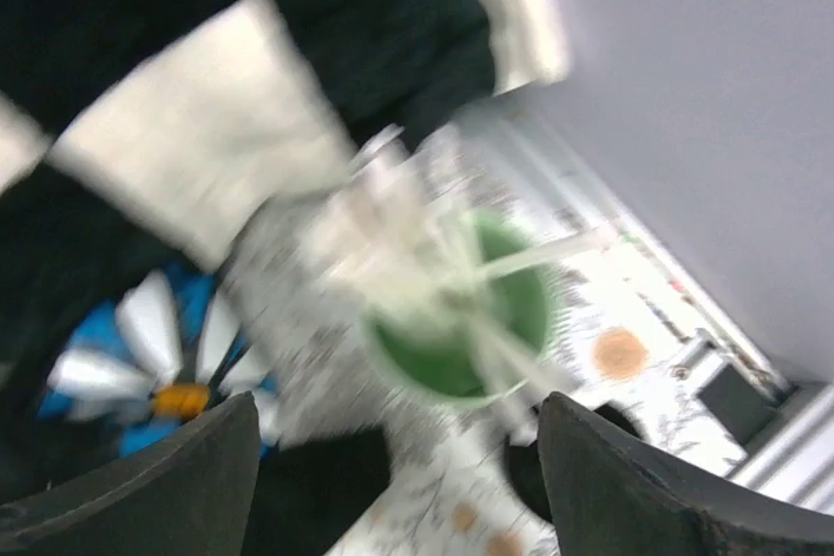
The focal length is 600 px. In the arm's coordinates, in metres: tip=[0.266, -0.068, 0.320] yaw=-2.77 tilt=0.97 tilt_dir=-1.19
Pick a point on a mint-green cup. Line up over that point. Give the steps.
Mint-green cup: pixel (430, 369)
Where the gripper would land: (407, 396)
Error right in the image ≈ 0.013 m
Error up in the image ≈ 0.014 m
Image right, in the arm's axes = (cos(yaw), sin(yaw)) = (cos(-2.77), sin(-2.77)) = (-0.932, -0.363)
Image up, in the arm's axes = (-sin(yaw), cos(yaw)) = (0.363, -0.932)
Move = error right × image right + error up × image up = 0.013 × (-0.932, -0.363) + 0.014 × (0.363, -0.932) = (-0.007, -0.018) m
Target = tip + move = (0.266, -0.068) + (-0.007, -0.018) = (0.259, -0.086) m
Length of the move = √((-0.007)² + (-0.018)²) = 0.019 m
Lined up before moving (within 0.02 m)? 0.019 < 0.02, so yes
